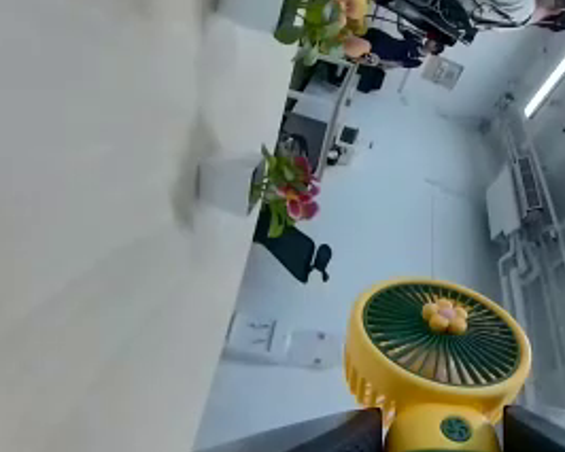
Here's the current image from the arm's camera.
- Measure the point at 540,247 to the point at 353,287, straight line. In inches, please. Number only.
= 90.2
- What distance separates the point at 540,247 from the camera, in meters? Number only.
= 2.883
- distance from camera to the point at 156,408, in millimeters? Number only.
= 419
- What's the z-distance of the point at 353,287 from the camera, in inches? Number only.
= 121.9
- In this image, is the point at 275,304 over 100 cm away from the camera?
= yes
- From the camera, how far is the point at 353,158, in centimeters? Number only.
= 404.5
